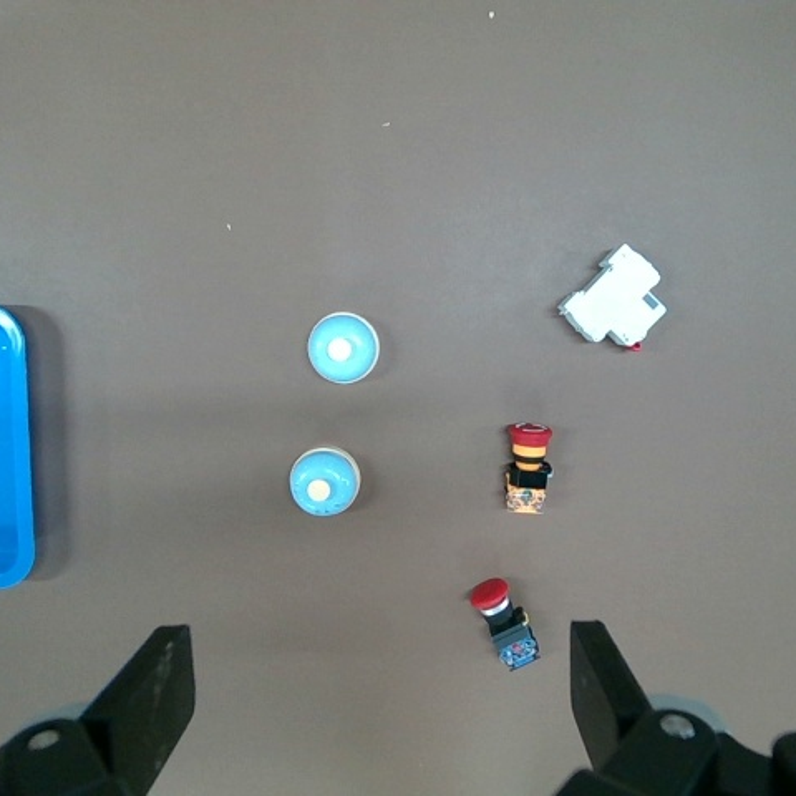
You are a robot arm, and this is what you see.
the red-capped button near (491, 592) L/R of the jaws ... right
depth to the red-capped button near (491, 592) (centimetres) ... 58.9
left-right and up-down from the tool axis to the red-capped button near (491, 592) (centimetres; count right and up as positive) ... 7.7, -16.5
